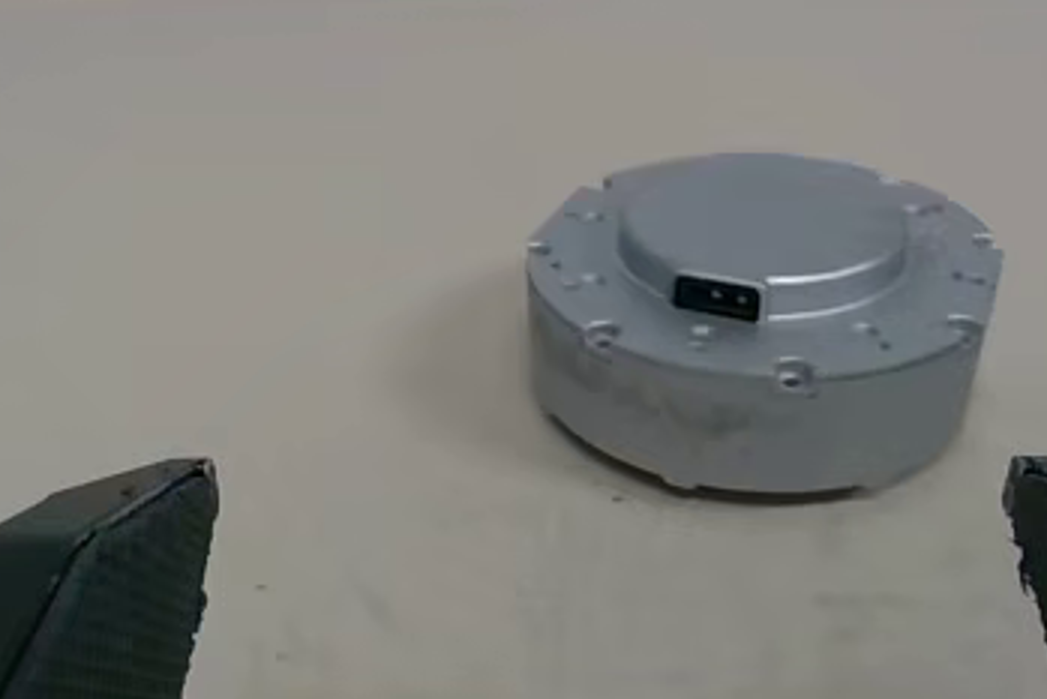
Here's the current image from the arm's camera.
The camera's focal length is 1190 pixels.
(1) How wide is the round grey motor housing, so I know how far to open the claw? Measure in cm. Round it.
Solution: 8 centimetres
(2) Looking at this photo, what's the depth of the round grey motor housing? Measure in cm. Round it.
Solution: 20 centimetres
